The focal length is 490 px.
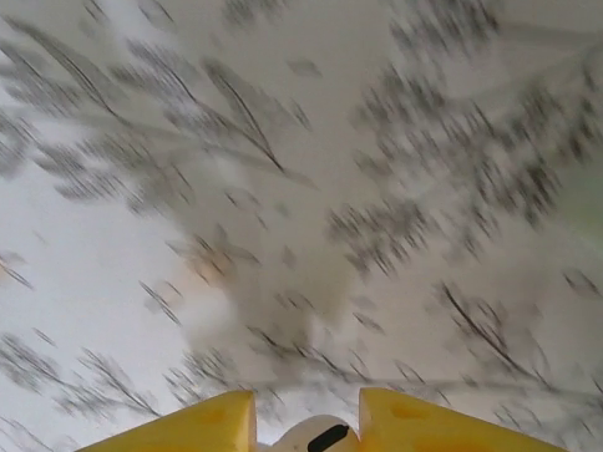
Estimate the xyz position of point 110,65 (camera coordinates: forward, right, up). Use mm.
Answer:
(93, -37, 31)

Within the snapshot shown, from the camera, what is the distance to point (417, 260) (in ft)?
0.287

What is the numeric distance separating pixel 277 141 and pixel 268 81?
0.011m

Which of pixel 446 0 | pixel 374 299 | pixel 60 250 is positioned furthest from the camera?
pixel 60 250

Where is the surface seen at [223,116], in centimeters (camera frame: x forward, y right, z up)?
(9.0, -1.4, 2.0)

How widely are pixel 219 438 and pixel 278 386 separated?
0.038 metres

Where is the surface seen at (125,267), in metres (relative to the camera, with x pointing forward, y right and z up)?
(0.109, -0.040, -0.009)

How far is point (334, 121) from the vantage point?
0.275ft

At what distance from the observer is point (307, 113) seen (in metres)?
0.085

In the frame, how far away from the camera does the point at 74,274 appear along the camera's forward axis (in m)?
0.115

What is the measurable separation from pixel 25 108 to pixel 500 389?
11.2 cm

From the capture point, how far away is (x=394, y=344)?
0.095m

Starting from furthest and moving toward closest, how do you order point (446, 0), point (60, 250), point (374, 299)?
point (60, 250)
point (374, 299)
point (446, 0)

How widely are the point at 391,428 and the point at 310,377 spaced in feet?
0.109

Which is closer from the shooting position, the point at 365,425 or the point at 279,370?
the point at 365,425

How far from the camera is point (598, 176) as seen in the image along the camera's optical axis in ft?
0.242

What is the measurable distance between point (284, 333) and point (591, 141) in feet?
0.216

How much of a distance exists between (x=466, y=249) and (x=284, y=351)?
44mm

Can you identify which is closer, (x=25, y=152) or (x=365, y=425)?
(x=365, y=425)

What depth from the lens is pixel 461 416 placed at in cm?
7.7

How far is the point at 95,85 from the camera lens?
96 mm

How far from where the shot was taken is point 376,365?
98 millimetres

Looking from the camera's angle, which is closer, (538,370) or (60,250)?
(538,370)
